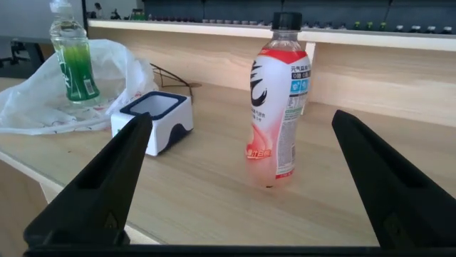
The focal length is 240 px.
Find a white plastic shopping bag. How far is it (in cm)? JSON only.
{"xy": [38, 113], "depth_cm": 49.8}
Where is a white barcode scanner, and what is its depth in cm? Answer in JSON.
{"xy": [167, 106], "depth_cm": 40.7}
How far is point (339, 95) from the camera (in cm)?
57.9
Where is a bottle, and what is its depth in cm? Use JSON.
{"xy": [281, 67], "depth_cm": 23.0}
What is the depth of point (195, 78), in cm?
76.1
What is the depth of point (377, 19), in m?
1.54
